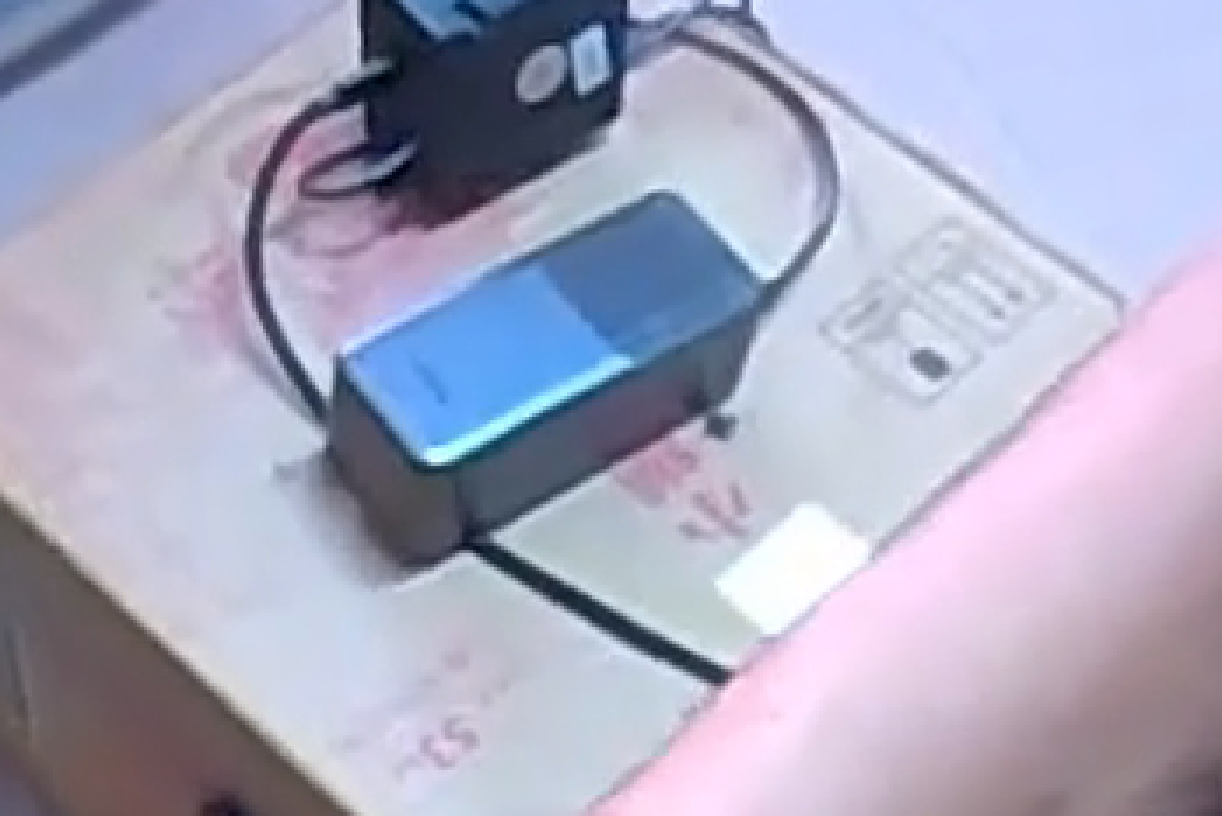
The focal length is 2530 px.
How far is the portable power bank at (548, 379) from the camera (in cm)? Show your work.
Edge pixels: (341, 485), (745, 261)
Physical size: about 14.1 cm
Size in pixels = sqrt((745 - 341)^2 + (485 - 261)^2) = 462 px
Distance from the camera = focal length * physical size / size in pixels = 2530 * 14.1 / 462 = 77.2 cm
